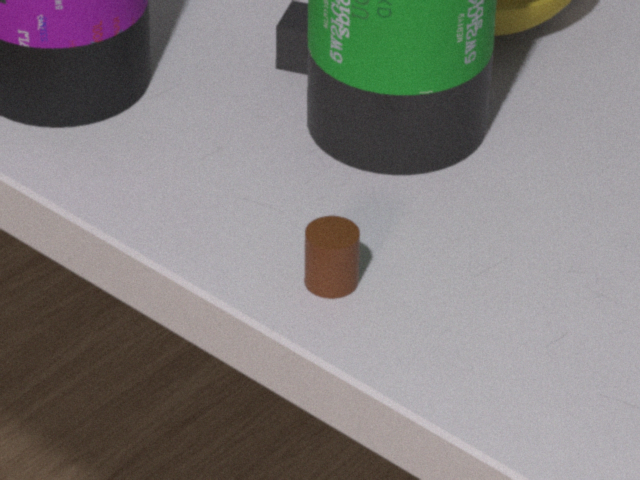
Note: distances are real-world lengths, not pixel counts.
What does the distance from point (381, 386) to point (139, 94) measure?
20.7cm

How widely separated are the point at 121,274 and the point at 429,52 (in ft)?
0.492

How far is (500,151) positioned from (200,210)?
130 millimetres

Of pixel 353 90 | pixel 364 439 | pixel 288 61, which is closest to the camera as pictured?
pixel 364 439

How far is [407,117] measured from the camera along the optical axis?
1014 millimetres

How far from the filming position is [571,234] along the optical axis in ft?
3.291

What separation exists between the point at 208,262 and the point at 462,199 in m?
0.109

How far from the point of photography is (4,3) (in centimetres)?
102.2

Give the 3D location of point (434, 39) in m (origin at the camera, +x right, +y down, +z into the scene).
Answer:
(0.045, -0.079, 0.993)

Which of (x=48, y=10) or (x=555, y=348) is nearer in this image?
(x=555, y=348)

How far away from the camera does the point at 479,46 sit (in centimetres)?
101.2

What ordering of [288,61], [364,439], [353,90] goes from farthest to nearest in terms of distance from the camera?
[288,61]
[353,90]
[364,439]

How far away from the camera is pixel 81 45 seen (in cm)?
103.2

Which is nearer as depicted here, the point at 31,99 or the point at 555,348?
the point at 555,348

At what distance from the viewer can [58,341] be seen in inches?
83.20

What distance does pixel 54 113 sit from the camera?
105.0 centimetres

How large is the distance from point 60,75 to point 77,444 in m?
1.006

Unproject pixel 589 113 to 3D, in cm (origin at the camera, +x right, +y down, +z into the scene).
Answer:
(11.4, -5.3, 106.9)

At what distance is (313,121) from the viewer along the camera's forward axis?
1045mm

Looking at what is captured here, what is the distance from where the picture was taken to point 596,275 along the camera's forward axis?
3.225 ft

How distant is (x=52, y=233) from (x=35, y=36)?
8.0cm

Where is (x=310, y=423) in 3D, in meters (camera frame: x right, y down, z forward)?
(-0.008, 0.148, 2.038)

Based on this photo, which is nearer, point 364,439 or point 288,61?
point 364,439
